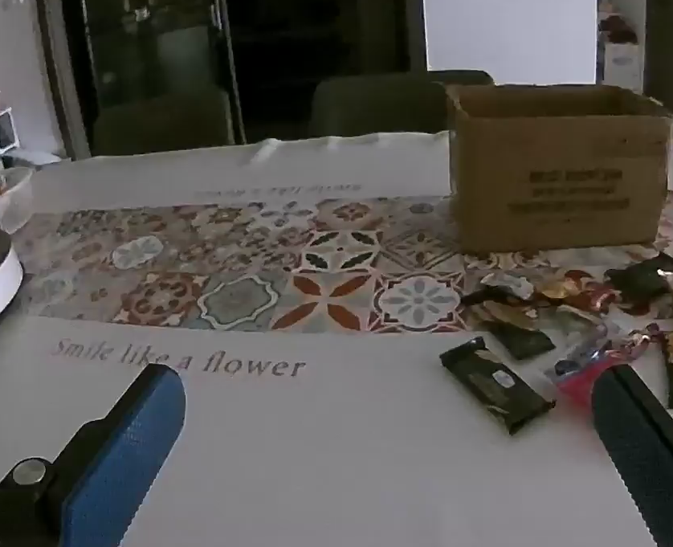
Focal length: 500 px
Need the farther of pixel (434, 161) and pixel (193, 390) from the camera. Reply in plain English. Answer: pixel (434, 161)
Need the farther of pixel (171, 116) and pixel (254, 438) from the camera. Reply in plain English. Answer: pixel (171, 116)
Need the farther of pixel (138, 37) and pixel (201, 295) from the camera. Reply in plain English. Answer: pixel (138, 37)
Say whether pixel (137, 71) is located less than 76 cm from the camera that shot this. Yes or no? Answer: no
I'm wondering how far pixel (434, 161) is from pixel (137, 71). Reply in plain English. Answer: Looks like 157 cm.
